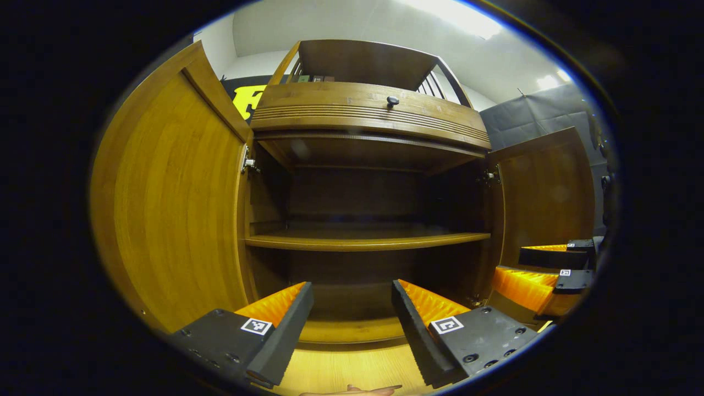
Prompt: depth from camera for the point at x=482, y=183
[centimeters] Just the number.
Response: 36.7

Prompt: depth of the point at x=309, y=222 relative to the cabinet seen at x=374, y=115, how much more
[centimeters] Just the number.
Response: 33.8

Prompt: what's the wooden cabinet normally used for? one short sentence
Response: It is used for storing things.

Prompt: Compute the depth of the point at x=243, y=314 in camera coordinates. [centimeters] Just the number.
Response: 7.6

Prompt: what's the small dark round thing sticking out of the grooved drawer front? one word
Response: Knob

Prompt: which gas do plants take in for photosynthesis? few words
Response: Carbon dioxide

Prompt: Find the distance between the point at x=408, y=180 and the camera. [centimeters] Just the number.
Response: 66.4

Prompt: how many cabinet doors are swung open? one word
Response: Two

